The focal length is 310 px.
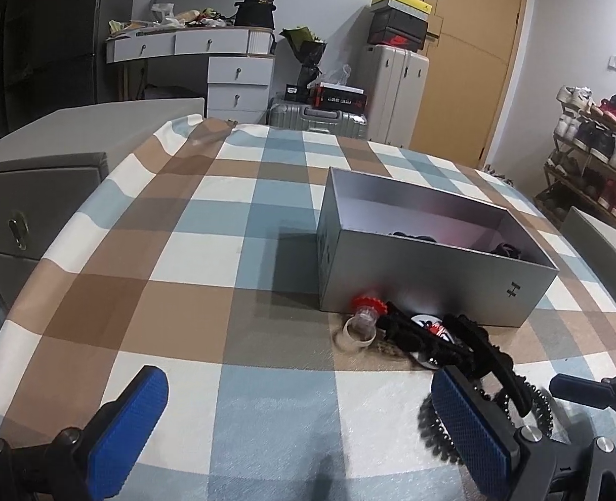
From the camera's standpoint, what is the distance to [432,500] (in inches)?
4.21

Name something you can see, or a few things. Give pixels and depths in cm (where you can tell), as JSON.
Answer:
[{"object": "red-capped little jar", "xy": [367, 313], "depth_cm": 18.8}, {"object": "checked tablecloth", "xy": [217, 249], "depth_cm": 24.2}, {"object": "pale ring", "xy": [357, 336]}]

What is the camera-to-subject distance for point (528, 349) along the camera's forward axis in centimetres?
20.1

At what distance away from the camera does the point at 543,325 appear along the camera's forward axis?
22.8 cm

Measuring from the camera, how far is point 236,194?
0.325 m

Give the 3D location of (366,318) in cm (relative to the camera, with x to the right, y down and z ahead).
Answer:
(3.6, 4.1, 18.6)

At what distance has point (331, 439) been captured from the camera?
133 mm

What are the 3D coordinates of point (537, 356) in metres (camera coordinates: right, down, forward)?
(0.192, 0.081, 0.196)

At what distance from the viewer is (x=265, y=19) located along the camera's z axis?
1336 millimetres

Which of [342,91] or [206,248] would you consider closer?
[206,248]

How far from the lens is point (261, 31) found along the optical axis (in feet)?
4.414

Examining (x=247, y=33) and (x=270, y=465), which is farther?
(x=247, y=33)

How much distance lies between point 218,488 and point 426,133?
2.471 meters

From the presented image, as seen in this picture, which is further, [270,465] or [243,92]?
[243,92]

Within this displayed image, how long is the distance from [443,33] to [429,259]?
92.48 inches

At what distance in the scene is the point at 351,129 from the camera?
143.0 centimetres

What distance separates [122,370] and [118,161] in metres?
0.267

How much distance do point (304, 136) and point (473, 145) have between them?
2219mm
